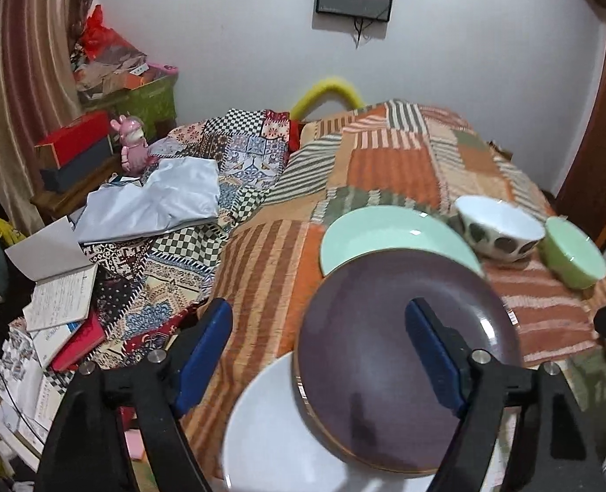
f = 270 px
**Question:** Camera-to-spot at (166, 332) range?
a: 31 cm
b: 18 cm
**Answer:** a

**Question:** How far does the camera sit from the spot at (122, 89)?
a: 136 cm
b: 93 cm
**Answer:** b

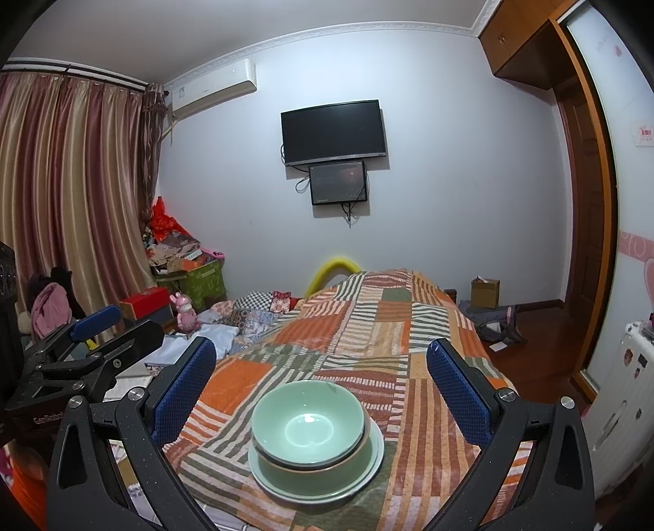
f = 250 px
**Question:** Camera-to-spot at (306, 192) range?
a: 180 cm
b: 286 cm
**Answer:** a

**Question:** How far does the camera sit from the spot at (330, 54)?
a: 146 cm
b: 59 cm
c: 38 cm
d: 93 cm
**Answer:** a

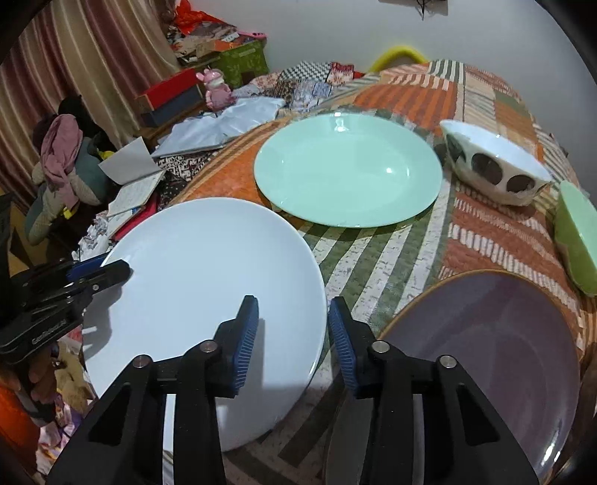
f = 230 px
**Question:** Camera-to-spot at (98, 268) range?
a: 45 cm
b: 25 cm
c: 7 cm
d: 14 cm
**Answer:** d

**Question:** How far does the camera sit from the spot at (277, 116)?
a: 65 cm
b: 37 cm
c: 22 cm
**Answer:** a

